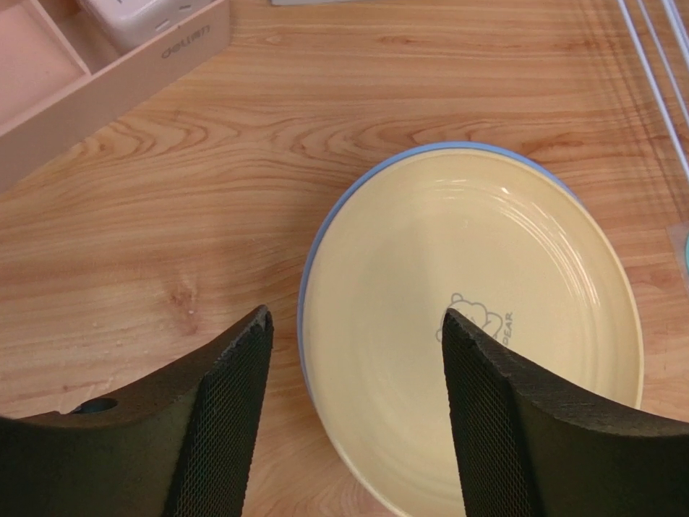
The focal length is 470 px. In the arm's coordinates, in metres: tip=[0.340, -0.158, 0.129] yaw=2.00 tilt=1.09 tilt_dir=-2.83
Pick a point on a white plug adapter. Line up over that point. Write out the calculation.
White plug adapter: pixel (144, 22)
Going straight down, the gripper lands at: (322, 332)
Gap right in the picture ≈ -0.089 m
Gap up in the picture ≈ 0.142 m
Picture right, in the arm's axes = (cos(yaw), sin(yaw)) = (cos(2.00), sin(2.00)) = (-0.416, 0.909)
Picture up, in the arm's axes = (-sin(yaw), cos(yaw)) = (-0.909, -0.416)
Move = gap right × picture right + gap up × picture up = -0.089 × (-0.416, 0.909) + 0.142 × (-0.909, -0.416) = (-0.092, -0.140) m
Target = tip + move = (0.340, -0.158) + (-0.092, -0.140) = (0.248, -0.298) m
Length of the move = √((-0.092)² + (-0.140)²) = 0.168 m
Already lined up (within 0.02 m)? 0.168 ≥ 0.02, so no
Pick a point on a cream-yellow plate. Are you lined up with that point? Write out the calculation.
Cream-yellow plate: pixel (459, 232)
Going straight down, the gripper lands at: (322, 332)
Gap right in the picture ≈ 0.083 m
Gap up in the picture ≈ 0.060 m
Picture right, in the arm's axes = (cos(yaw), sin(yaw)) = (cos(2.00), sin(2.00)) = (-0.416, 0.909)
Picture up, in the arm's axes = (-sin(yaw), cos(yaw)) = (-0.909, -0.416)
Move = gap right × picture right + gap up × picture up = 0.083 × (-0.416, 0.909) + 0.060 × (-0.909, -0.416) = (-0.089, 0.050) m
Target = tip + move = (0.340, -0.158) + (-0.089, 0.050) = (0.251, -0.108) m
Length of the move = √((-0.089)² + 0.050²) = 0.102 m
Lined up (within 0.02 m)? 0.102 ≥ 0.02, so no
